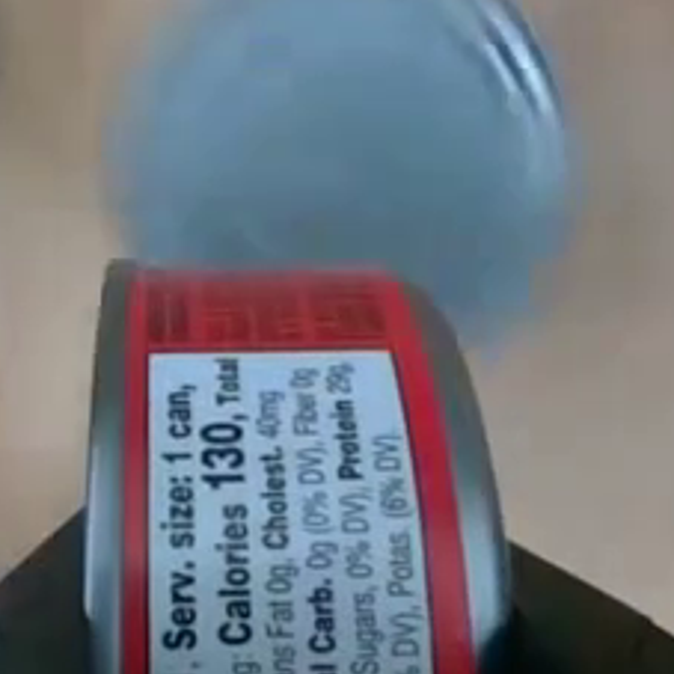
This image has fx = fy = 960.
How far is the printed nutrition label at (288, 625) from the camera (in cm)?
7.5
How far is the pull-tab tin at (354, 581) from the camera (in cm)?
7.7
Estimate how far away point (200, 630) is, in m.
0.073
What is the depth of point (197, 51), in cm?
21.3
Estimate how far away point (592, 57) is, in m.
0.202
